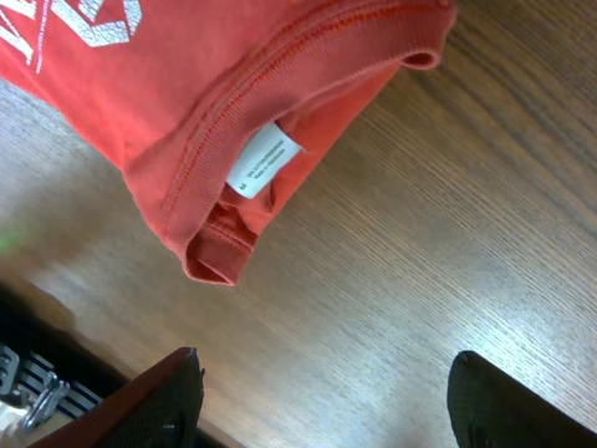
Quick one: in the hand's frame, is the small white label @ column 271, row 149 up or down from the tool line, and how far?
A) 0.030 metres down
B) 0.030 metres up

B)

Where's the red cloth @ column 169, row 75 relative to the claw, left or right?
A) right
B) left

B)

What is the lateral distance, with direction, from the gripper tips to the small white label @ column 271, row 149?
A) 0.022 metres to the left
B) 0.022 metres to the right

A)

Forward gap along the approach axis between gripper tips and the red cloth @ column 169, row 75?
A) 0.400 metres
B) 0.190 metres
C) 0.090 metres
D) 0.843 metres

C)

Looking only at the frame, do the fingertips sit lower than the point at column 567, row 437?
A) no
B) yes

A)

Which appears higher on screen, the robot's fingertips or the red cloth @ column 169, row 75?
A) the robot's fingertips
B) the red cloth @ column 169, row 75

B)

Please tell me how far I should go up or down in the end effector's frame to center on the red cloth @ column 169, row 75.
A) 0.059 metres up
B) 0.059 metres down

A)

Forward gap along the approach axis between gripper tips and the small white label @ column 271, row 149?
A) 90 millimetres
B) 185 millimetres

A)

